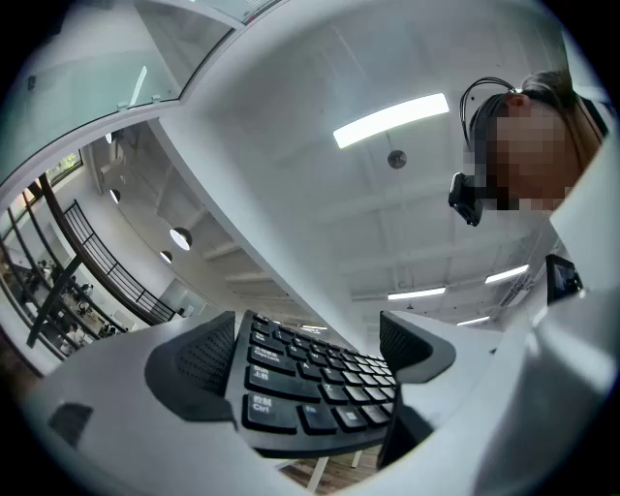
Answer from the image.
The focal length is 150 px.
> From where this photo was taken, how far away is the spot at 215,348?
(a) 120 mm (b) 56 mm (c) 82 mm
(b) 56 mm
> From where this photo was taken, how far away is the spot at 405,342?
(a) 61 mm (b) 35 mm (c) 106 mm (d) 20 mm
(a) 61 mm
> From where this photo was taken, how far away is the spot at 223,353?
(a) 36 mm (b) 62 mm
(b) 62 mm
> From where this photo was taken, how far away is the spot at 273,333?
(a) 625 mm (b) 183 mm (c) 99 mm (d) 338 mm
(c) 99 mm
> From where this photo was taken, how far away is the spot at 292,363?
(a) 80 mm (b) 176 mm (c) 54 mm (d) 119 mm
(a) 80 mm
> From where this photo was taken, how far away is the spot at 245,357?
(a) 67 mm (b) 37 mm
(a) 67 mm
> please estimate depth for the spot at 266,364
(a) 69 mm (b) 40 mm
(a) 69 mm
> I want to know how far the spot at 405,342 is from the spot at 292,363.
(a) 33 mm (b) 71 mm
(b) 71 mm
